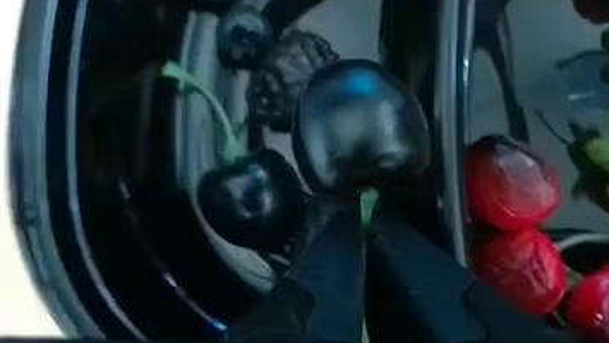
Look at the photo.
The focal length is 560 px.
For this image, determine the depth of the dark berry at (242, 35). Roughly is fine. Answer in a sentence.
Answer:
The depth at the dark berry at (242, 35) is 15 centimeters.
